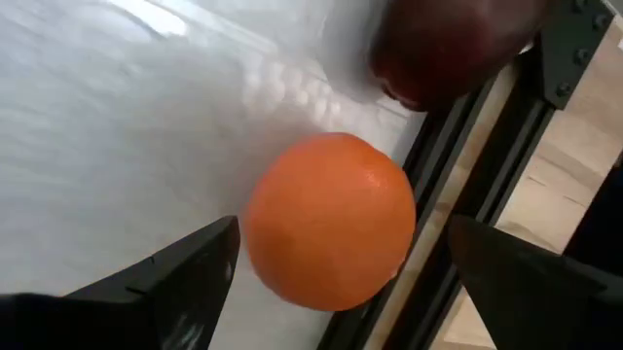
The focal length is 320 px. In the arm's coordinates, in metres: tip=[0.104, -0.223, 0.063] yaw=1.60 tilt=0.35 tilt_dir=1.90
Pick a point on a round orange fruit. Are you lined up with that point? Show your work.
Round orange fruit: at (331, 221)
Where the gripper would land: (320, 210)
Gap right in the image ≈ 0.004 m
Gap up in the image ≈ -0.005 m
Image right, in the arm's axes = (cos(yaw), sin(yaw)) = (cos(1.60), sin(1.60)) = (-0.029, 1.000)
Image up, in the arm's axes = (-sin(yaw), cos(yaw)) = (-1.000, -0.029)
Move = gap right × image right + gap up × image up = 0.004 × (-0.029, 1.000) + (-0.005) × (-1.000, -0.029) = (0.005, 0.004) m
Target = tip + move = (0.104, -0.223) + (0.005, 0.004) = (0.109, -0.219) m
Length of the move = √(0.005² + 0.004²) = 0.006 m
Lined up (within 0.02 m)? 0.006 < 0.02, so yes
